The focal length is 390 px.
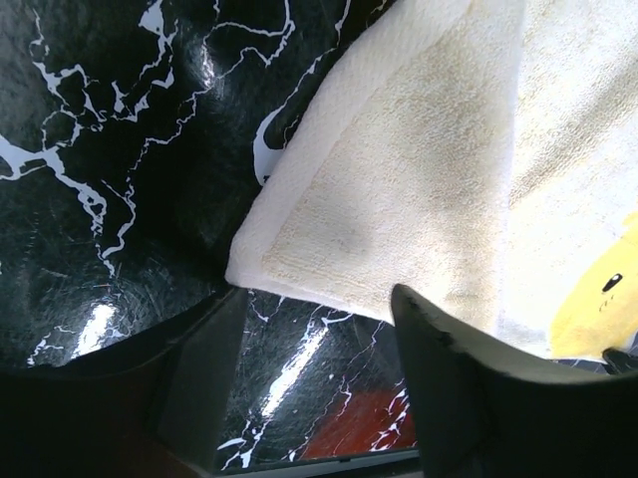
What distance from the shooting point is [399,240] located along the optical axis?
0.167 m

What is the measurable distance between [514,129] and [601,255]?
0.166 meters

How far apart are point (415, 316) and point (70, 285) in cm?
10.7

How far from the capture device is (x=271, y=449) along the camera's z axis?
23.4cm

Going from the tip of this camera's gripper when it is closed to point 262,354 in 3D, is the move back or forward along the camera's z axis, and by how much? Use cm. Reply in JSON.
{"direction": "forward", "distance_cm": 3.0}

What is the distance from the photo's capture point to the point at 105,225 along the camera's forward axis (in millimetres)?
116

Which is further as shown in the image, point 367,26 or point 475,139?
point 475,139

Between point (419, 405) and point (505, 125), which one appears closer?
point (419, 405)

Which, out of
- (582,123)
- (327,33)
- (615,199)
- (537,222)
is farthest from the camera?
(615,199)

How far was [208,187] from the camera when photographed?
0.402ft

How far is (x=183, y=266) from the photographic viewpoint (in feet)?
0.443

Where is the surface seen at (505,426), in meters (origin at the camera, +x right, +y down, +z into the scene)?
(0.028, 0.028, 0.059)

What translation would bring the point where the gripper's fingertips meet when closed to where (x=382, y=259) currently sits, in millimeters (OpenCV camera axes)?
(29, -12, 21)

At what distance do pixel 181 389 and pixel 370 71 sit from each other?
0.339 feet

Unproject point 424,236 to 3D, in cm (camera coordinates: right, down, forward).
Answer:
(4.6, -0.3, 17.1)

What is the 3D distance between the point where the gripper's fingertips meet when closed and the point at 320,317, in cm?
3.6

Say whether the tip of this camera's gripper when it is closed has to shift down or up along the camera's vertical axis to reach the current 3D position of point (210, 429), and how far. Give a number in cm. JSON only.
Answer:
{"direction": "down", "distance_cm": 3.3}

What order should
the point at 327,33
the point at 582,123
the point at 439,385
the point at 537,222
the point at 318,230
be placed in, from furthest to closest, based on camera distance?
the point at 537,222 > the point at 582,123 > the point at 318,230 > the point at 327,33 > the point at 439,385

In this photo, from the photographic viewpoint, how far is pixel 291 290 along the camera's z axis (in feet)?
0.523

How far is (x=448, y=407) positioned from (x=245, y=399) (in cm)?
13.6

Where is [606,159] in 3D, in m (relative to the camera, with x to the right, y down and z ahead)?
(0.145, -0.042, 0.195)

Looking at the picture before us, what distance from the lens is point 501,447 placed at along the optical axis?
0.063 meters

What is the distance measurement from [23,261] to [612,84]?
0.230 metres

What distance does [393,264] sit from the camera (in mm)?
174

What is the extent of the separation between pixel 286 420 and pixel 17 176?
18.1cm

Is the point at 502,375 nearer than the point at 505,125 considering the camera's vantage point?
Yes

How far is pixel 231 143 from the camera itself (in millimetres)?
118
